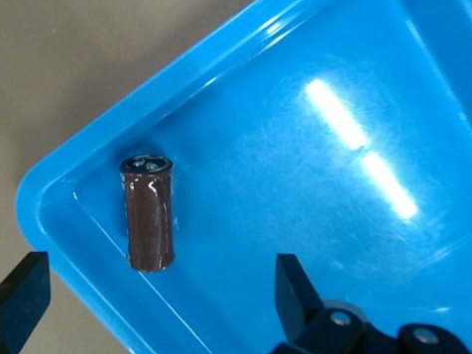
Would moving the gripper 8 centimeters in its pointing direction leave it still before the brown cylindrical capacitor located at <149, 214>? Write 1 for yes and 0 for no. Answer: 0
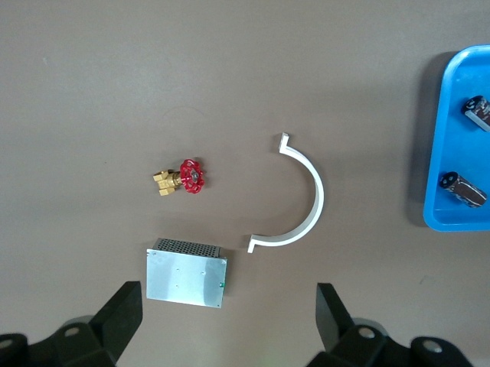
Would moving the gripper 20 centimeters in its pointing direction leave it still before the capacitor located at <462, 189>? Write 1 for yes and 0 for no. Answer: 1
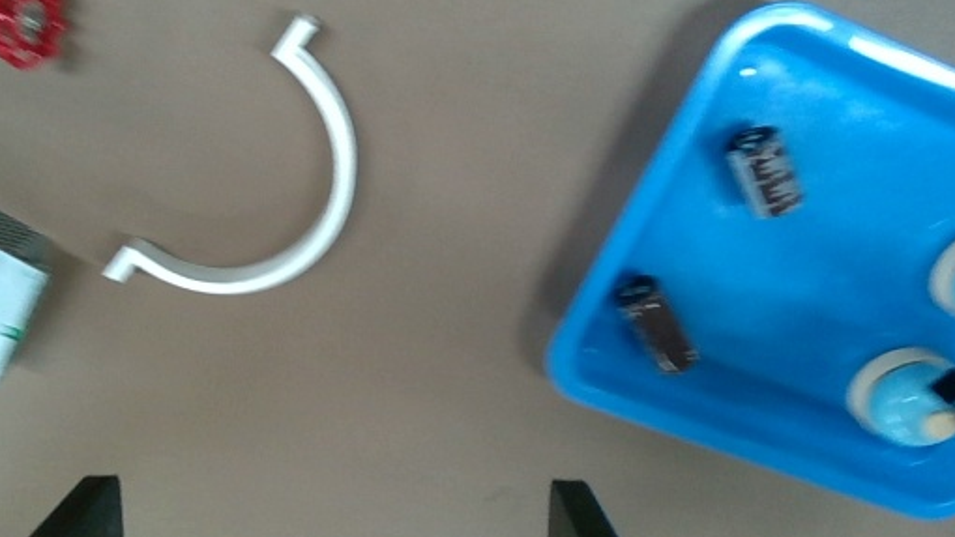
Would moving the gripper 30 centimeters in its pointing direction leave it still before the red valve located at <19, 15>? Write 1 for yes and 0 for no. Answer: 0
